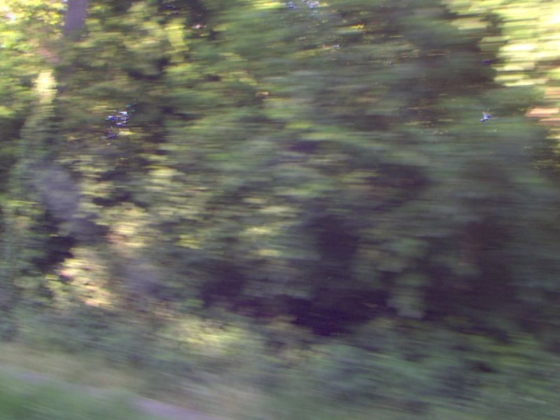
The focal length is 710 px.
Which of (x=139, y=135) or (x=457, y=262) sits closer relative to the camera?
(x=457, y=262)

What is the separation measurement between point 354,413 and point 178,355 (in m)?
2.63

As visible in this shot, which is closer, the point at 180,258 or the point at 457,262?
the point at 457,262

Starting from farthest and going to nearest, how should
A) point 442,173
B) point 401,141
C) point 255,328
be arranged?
1. point 255,328
2. point 401,141
3. point 442,173

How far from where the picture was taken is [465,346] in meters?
9.69

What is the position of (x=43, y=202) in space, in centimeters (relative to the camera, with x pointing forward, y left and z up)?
(1340, 454, 14)

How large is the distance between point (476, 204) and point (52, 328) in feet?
21.2

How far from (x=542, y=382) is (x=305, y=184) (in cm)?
369

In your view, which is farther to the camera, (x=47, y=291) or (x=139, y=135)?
(x=139, y=135)

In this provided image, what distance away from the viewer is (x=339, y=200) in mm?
8943

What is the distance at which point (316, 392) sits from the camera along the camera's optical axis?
365 inches

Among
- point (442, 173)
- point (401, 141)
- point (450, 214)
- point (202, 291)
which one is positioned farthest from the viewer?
point (202, 291)

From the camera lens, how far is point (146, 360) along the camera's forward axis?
9.62 m

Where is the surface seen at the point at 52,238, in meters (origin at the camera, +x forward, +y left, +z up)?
(14.16, 4.61, -0.55)

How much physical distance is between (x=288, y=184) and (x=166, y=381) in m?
3.10

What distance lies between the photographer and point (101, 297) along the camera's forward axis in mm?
12658

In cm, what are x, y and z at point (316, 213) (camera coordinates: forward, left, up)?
(948, -46, -6)

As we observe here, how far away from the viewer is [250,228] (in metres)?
10.6

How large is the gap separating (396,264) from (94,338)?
511 centimetres

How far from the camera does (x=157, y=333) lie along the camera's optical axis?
38.0 feet

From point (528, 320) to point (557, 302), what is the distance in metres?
0.76

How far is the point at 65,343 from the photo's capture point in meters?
10.6

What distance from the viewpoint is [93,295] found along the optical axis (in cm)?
1313
